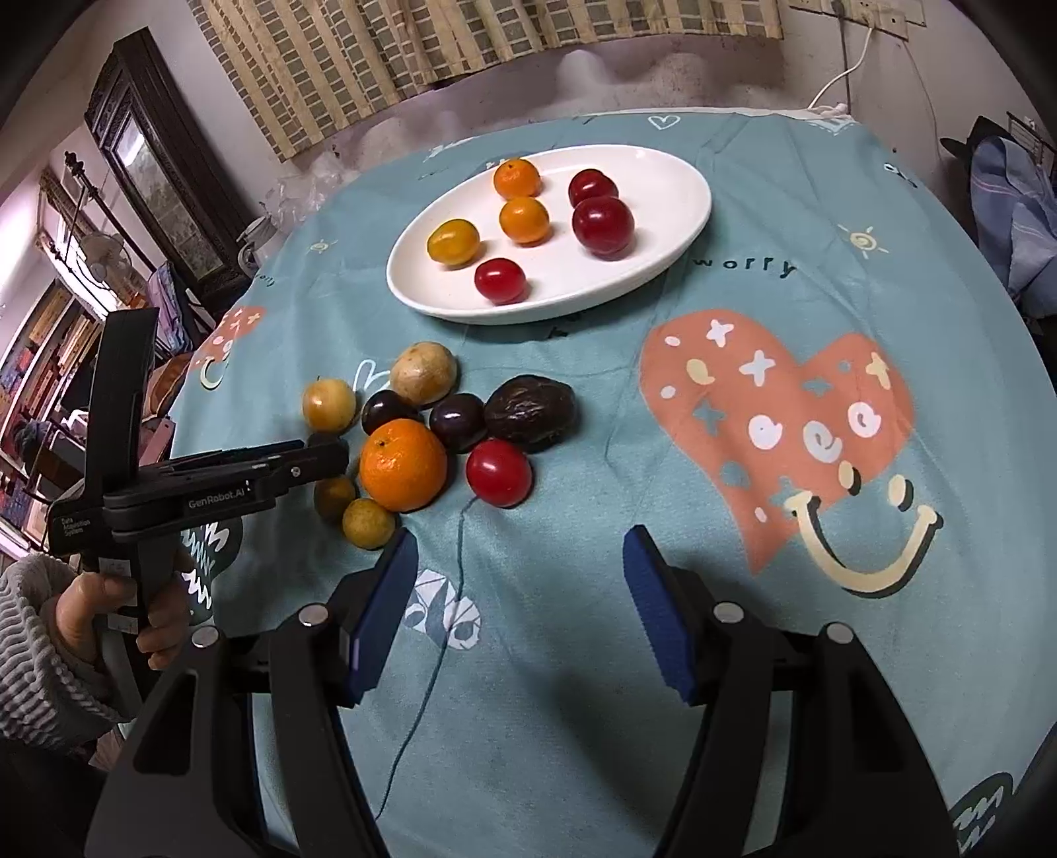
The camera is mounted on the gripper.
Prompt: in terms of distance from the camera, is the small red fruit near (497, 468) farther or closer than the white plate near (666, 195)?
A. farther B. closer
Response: B

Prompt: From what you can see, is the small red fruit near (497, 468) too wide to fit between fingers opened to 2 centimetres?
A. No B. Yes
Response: B

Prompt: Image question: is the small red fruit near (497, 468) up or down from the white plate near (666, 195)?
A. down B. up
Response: A

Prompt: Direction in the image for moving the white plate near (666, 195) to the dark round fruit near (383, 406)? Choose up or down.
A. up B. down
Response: B

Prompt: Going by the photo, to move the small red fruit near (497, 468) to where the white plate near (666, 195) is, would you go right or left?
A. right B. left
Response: A

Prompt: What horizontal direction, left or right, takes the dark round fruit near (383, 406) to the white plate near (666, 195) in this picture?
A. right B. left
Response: A

